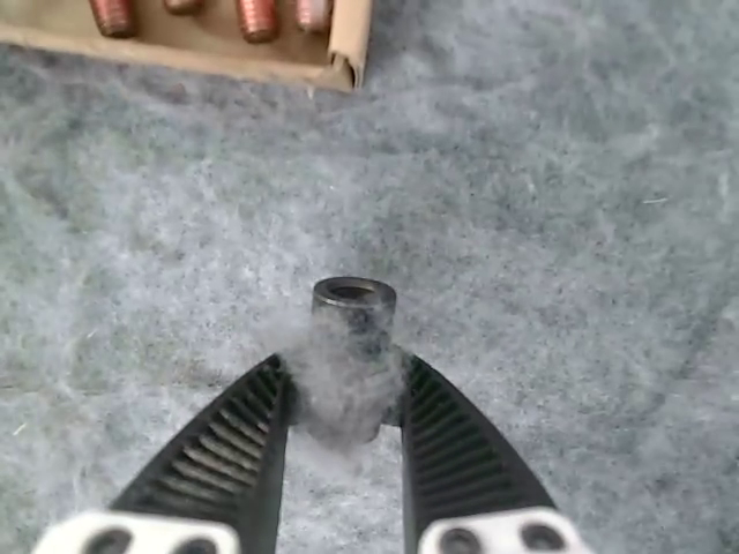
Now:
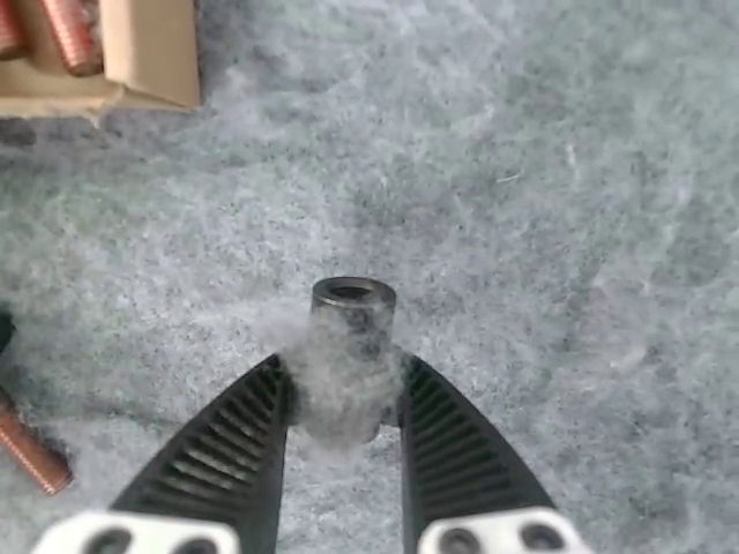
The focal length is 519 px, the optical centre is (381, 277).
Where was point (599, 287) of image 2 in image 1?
[729, 320]
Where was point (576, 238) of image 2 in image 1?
[711, 268]
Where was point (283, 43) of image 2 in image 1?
[454, 37]
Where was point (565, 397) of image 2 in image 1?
[676, 424]
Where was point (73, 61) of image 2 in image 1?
[251, 27]
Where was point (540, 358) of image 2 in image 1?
[655, 382]
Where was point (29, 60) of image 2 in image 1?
[194, 19]
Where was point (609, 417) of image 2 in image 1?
[712, 448]
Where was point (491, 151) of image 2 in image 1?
[643, 172]
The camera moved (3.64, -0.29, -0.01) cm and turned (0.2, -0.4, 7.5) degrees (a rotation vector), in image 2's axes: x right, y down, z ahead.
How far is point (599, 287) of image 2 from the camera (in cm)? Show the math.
Match in image 1: (729, 320)
Lens distortion: small
With the camera's turn undone = (729, 320) rotated by (-0.2, 0.4, -7.5) degrees = (737, 276)
Shift in x = 737 − 599 = 138 px
Pixels from centre = 737 − 381 = 356 px
Depth = (focal length × move right − pixels from centre × move ahead) / shift = (519 × 3.64 − 356 × (-0.01)) / 138 = (1889.16 − (-3.56)) / 138 = 1892.72 / 138 = 13.7 cm
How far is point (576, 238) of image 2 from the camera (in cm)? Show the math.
Match in image 1: (711, 268)
Lens distortion: small
With the camera's turn undone = (711, 268) rotated by (-0.2, 0.4, -7.5) degrees = (712, 226)
Shift in x = 712 − 576 = 136 px
Pixels from centre = 712 − 381 = 331 px
Depth = (focal length × move right − pixels from centre × move ahead) / shift = (519 × 3.64 − 331 × (-0.01)) / 136 = (1889.16 − (-3.31)) / 136 = 1892.47 / 136 = 13.9 cm
